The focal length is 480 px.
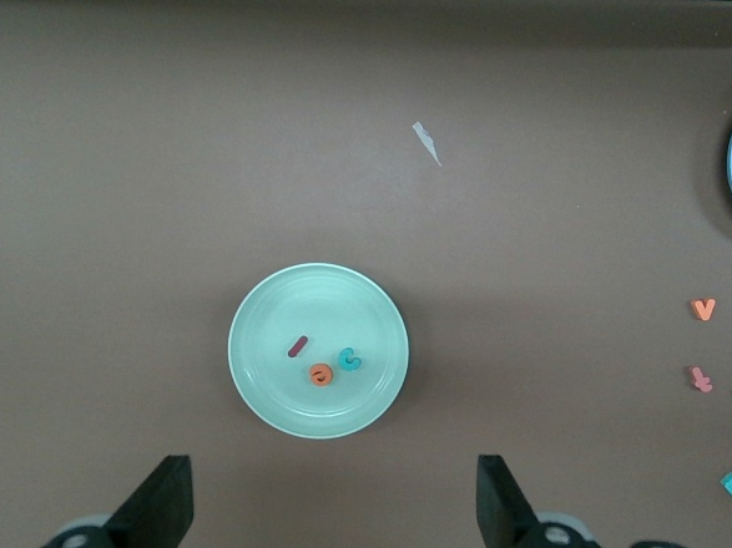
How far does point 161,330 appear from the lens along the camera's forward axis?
1.815 feet

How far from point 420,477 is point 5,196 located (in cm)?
57.5

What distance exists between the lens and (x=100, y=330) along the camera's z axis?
1.818ft

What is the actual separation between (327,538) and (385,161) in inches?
17.72

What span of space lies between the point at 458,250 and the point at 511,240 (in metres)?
0.061

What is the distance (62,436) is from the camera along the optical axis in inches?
22.25

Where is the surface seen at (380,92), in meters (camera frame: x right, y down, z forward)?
(0.016, -0.197, 0.528)

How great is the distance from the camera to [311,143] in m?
0.534

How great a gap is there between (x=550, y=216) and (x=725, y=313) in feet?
0.759

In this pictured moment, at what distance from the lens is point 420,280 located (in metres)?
0.546

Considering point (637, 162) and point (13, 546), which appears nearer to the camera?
point (637, 162)

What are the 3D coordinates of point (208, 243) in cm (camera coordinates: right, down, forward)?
(-17.7, -3.4, 54.4)

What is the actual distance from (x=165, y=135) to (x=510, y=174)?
38.4cm

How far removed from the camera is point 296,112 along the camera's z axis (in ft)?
1.741

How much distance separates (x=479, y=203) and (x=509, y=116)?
9.9 centimetres

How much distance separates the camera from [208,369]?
55.7cm

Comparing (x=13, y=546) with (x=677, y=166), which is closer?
(x=677, y=166)

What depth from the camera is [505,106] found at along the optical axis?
1.732 feet

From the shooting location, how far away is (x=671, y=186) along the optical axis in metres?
0.532

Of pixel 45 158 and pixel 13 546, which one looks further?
pixel 13 546

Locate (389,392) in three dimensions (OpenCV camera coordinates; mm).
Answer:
(26, 133, 535)
